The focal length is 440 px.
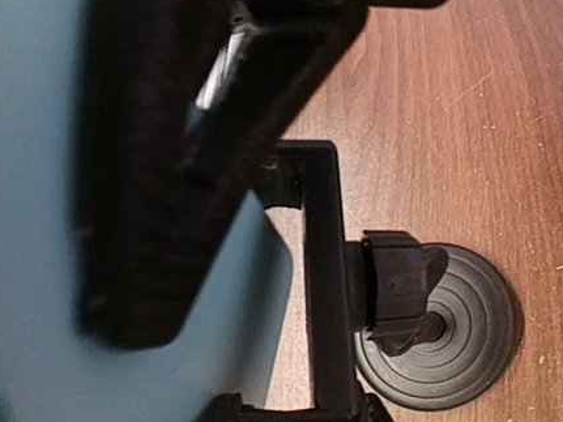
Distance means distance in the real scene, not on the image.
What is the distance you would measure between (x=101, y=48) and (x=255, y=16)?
0.136 ft

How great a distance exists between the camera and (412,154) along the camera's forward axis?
0.317 metres

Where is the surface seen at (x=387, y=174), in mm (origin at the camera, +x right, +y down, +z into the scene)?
(78, -27, 321)

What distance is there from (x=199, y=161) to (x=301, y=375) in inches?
10.97

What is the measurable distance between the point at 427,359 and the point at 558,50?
0.837 ft

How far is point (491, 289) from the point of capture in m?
0.260

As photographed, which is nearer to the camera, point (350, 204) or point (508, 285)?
point (508, 285)

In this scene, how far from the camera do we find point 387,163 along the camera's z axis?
1.059ft

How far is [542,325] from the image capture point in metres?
0.248

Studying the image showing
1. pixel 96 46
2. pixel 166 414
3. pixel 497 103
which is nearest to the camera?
pixel 96 46

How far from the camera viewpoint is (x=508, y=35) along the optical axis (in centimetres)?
30.7

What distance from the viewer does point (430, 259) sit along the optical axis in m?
0.111

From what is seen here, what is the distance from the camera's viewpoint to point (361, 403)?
0.081 metres

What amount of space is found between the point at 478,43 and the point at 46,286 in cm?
36.1

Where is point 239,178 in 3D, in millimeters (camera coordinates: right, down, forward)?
(-6, -5, 62)

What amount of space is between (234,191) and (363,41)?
341 millimetres

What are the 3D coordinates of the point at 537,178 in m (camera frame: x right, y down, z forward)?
(0.179, -0.020, 0.274)

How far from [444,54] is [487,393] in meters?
0.258

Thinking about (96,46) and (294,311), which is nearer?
(96,46)

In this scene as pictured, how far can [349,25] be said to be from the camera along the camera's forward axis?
0.074 m

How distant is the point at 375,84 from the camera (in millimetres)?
345

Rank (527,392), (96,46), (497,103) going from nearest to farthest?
1. (96,46)
2. (527,392)
3. (497,103)

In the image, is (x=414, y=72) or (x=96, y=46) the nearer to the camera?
(x=96, y=46)
